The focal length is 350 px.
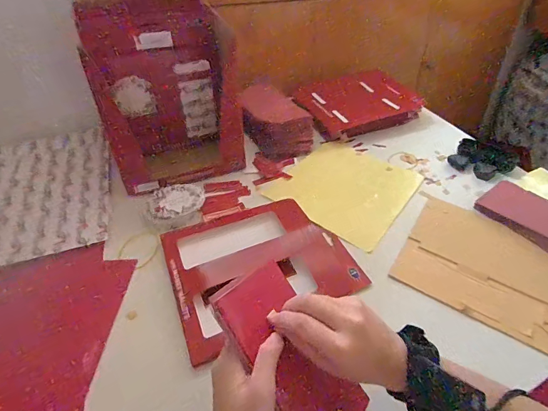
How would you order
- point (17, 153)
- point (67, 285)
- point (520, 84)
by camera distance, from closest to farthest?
1. point (67, 285)
2. point (17, 153)
3. point (520, 84)

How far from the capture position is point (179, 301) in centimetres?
45.2

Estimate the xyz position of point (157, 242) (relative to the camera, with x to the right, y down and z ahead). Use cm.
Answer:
(-16.2, 5.2, 52.8)

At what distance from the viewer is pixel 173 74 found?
24.16 inches

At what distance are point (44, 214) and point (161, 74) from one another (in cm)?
28.2

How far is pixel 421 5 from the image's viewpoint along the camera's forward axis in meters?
1.205

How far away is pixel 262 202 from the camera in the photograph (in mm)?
596

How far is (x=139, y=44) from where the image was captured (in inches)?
22.84

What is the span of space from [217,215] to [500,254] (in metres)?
0.437

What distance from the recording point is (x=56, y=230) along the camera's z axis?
546mm

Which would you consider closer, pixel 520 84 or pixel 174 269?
pixel 174 269

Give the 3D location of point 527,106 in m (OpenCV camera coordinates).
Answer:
(0.968, -0.379, 1.199)

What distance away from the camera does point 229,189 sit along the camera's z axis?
61.4 centimetres

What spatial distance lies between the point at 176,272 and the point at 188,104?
31.1 cm

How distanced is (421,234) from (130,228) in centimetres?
43.6

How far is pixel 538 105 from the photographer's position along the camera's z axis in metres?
1.168

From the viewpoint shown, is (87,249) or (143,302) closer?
(143,302)

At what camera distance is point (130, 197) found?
1.924 ft

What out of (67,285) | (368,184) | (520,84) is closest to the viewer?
(67,285)

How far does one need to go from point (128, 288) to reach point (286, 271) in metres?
0.202

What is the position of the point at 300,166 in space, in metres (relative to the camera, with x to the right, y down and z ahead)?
(0.053, -0.075, 0.659)

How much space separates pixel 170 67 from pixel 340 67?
0.397 metres
